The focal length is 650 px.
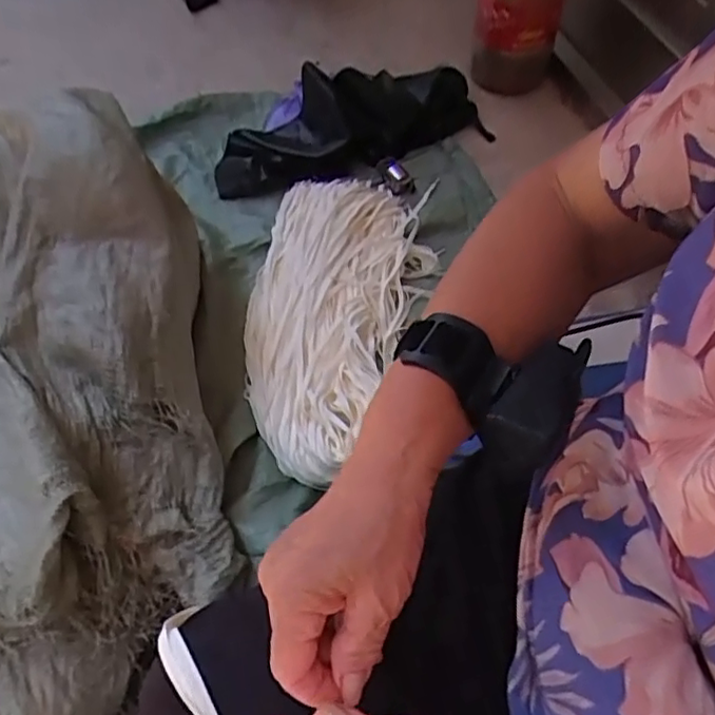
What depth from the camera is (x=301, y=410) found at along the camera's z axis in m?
0.829

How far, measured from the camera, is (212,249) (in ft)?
3.483

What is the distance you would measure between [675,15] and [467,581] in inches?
40.64

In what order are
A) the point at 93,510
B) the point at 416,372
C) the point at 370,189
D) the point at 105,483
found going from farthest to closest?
the point at 370,189, the point at 105,483, the point at 93,510, the point at 416,372

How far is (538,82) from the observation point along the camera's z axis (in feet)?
4.044

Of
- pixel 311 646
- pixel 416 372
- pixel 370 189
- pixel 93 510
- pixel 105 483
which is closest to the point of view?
pixel 311 646

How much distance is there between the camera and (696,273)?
0.260 meters

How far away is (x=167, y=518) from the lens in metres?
0.698

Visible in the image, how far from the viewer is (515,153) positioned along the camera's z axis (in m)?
1.223

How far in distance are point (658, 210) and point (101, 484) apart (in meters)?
0.583

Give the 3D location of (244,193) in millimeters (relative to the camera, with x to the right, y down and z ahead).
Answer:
(-203, -293, 1157)

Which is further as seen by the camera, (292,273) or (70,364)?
(292,273)

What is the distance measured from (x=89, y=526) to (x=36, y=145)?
1.367 ft

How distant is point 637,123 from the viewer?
30.5 centimetres

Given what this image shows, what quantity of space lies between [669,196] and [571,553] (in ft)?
0.605

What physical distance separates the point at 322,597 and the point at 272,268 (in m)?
0.784

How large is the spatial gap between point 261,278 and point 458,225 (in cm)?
33.4

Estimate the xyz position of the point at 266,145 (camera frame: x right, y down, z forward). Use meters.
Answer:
(-0.168, -0.392, 1.194)

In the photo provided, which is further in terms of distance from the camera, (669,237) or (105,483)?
(105,483)

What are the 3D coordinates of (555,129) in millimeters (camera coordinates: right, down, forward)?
(382, -441, 1250)

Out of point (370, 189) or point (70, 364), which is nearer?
point (70, 364)

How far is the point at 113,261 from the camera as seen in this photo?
73.5 centimetres

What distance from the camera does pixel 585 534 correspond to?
33.6 cm
